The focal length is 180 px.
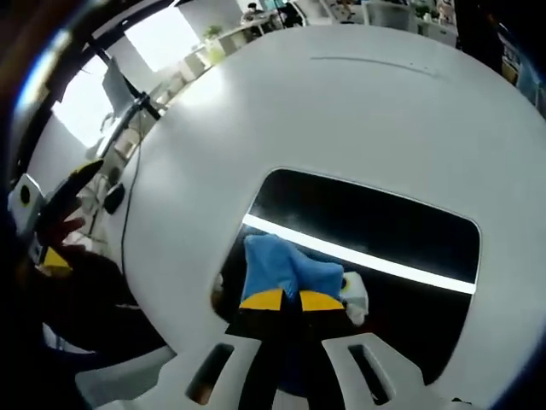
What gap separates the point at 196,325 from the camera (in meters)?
0.147

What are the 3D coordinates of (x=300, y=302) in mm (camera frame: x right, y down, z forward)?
(10, 54, 95)

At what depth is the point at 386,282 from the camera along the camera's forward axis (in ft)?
0.373

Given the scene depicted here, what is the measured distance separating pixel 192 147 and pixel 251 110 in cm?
11.9

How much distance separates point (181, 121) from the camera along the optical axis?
1.155 feet

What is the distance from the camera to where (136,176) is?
1.080 ft

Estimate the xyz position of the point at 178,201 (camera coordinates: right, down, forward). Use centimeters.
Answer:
(-14.9, -1.2, 22.7)

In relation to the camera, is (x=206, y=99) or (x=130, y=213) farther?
(x=206, y=99)

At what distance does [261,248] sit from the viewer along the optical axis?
12.6 cm

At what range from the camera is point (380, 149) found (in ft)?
0.539

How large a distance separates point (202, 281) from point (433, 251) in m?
0.221

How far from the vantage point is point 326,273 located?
0.112 meters

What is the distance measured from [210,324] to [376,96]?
14.01 inches

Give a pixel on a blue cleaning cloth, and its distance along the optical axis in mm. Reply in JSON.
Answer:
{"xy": [276, 264], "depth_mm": 117}

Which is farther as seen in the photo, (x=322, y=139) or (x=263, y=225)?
(x=322, y=139)

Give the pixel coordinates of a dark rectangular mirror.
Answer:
(375,224)

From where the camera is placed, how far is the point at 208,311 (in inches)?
5.91

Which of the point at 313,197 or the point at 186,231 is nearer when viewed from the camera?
the point at 313,197

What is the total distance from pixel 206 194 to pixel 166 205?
8.4 centimetres
